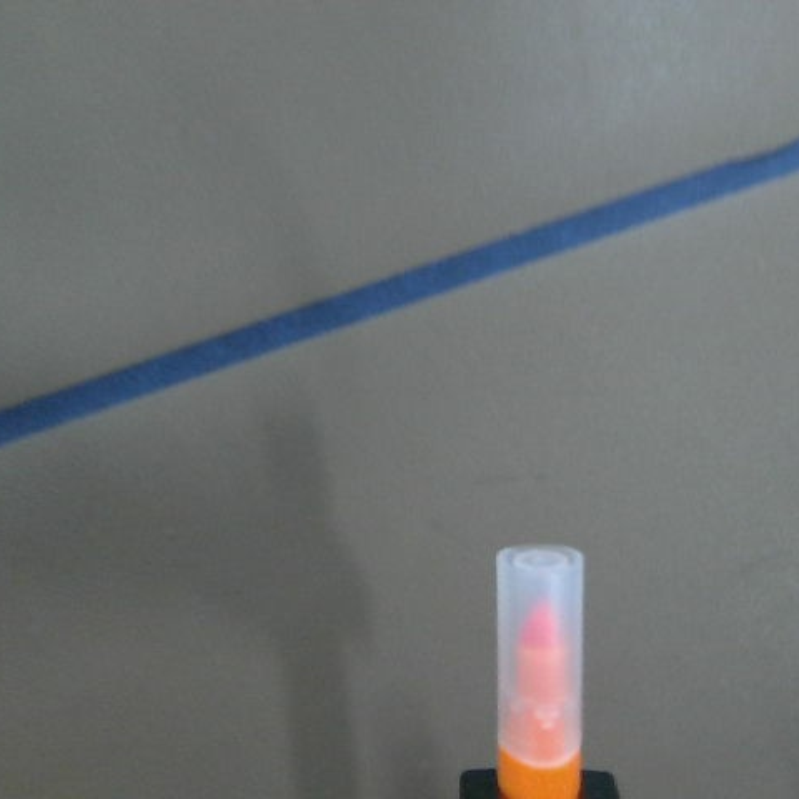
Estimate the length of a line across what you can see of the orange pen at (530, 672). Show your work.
Actual size ≈ 1.5 cm
Edge pixels: (498, 672), (580, 672)
Size in pixels = 580 - 498 = 82 px
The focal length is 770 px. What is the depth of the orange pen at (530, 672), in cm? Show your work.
Depth = focal length × actual size / size in pixels = 770 × 1.5 / 82 = 14.1 cm
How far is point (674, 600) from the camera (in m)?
0.249
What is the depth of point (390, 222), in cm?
25.0
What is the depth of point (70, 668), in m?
0.234
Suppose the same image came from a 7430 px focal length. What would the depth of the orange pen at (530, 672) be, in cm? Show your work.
Depth = focal length × actual size / size in pixels = 7430 × 1.5 / 82 = 135.9 cm
